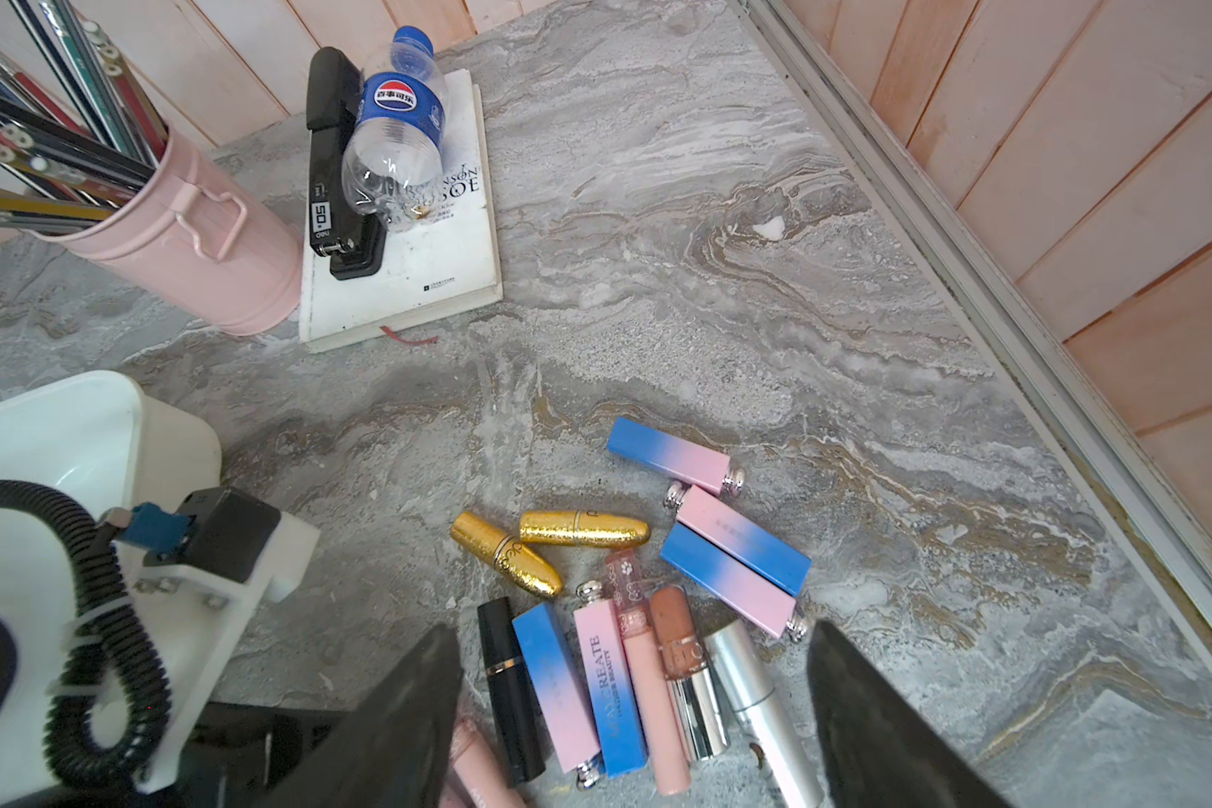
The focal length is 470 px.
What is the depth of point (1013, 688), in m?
0.226
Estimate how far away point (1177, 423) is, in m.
0.270
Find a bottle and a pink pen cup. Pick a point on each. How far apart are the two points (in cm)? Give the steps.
Bottle: pixel (390, 166), depth ≈ 31.4 cm
Pink pen cup: pixel (194, 241), depth ≈ 29.5 cm
Gap across the image ≈ 12.5 cm
Depth gap = 31.4 - 29.5 = 1.9 cm
Total distance = √(gap across the image² + depth gap²) = √(12.5² + 1.9²) = 12.6 cm
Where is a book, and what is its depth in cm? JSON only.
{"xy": [436, 279], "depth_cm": 34.0}
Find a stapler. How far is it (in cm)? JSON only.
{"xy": [348, 238], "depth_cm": 33.1}
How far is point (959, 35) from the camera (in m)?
0.317
